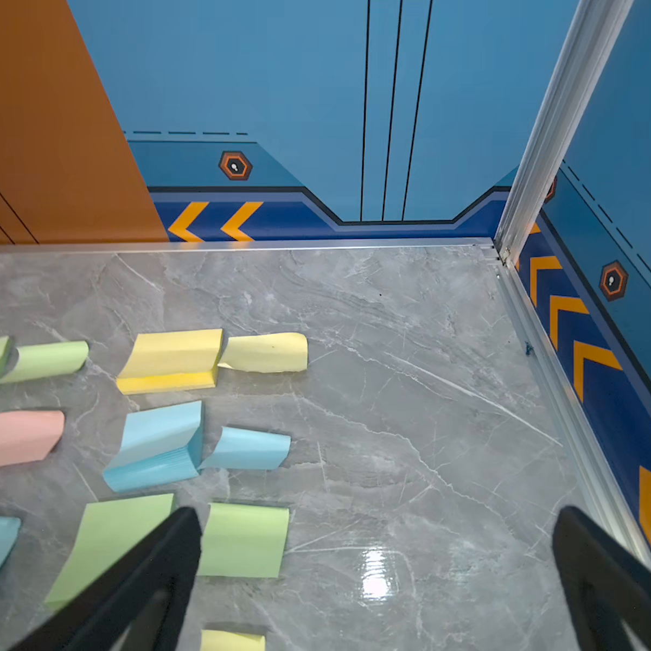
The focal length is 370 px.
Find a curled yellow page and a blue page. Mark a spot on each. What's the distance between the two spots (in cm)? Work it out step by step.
Curled yellow page: at (173, 360), depth ≈ 44.0 cm
Blue page: at (245, 451), depth ≈ 39.0 cm
Offset across the image ≈ 13.5 cm
Depth offset = 44.0 - 39.0 = 5.0 cm
Total distance = sqrt(offset across the image^2 + depth offset^2) = sqrt(13.5^2 + 5.0^2) = 14.4 cm
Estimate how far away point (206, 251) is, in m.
0.578
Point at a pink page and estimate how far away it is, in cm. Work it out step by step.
Pixel: (21, 435)
Edge pixels: (1, 413), (10, 464)
Span in the image = sqrt((10 - 1)^2 + (464 - 413)^2) = 52 px
Actual span ≈ 5.5 cm
Depth = focal length * actual span / span in the image = 370 * 5.5 / 52 = 39.1 cm
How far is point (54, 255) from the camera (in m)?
0.551
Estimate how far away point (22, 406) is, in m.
0.407
